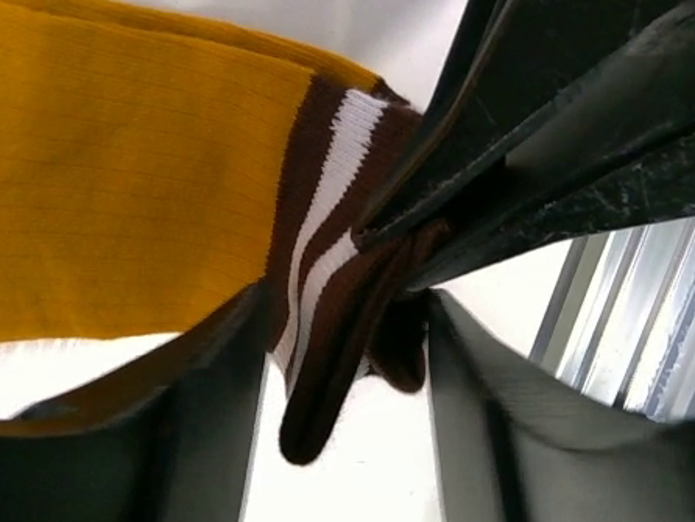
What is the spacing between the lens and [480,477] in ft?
0.26

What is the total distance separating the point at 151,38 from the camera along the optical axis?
0.15 metres

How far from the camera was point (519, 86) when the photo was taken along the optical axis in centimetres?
7.6

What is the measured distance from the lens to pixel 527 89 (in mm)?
76

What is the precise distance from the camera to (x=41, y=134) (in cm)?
14.4

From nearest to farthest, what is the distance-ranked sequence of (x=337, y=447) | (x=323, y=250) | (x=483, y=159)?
(x=483, y=159)
(x=323, y=250)
(x=337, y=447)

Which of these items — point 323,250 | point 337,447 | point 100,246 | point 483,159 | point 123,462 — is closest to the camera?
point 123,462

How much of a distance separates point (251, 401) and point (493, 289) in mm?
116

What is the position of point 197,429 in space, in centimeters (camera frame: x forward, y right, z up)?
(9.3, -2.2, -2.5)

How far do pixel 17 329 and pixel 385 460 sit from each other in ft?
0.43

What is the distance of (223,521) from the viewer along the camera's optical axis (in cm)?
11.2

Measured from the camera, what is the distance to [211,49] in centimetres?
15.5

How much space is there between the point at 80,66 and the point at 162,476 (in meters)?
0.10

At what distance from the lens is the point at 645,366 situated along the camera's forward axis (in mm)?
263

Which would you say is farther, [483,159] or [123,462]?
[483,159]

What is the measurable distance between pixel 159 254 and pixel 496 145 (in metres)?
0.11

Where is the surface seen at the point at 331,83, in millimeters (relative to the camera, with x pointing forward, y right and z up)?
(164, -4, 48)

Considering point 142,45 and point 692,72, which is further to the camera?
point 142,45

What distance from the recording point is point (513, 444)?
0.203 ft

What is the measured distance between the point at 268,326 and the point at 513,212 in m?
0.08

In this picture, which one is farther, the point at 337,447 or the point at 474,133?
the point at 337,447

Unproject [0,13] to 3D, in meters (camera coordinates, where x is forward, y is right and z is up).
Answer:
(0.133, -0.076, 0.055)

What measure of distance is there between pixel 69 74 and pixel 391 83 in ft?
0.29
